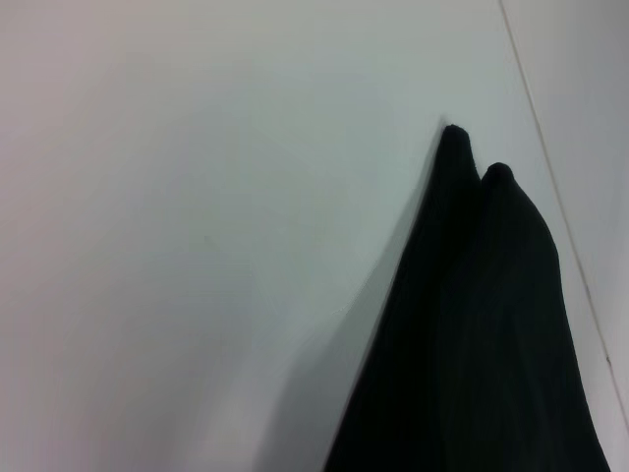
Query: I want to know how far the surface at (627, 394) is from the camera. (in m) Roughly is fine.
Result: 0.64 meters.
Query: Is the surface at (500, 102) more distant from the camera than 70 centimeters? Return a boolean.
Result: False
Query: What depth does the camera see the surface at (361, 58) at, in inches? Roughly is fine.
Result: 9 inches.
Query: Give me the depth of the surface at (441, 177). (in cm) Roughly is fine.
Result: 29 centimeters.
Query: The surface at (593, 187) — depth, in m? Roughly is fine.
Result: 0.54 meters.
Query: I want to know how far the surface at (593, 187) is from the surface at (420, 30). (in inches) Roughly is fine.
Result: 13 inches.
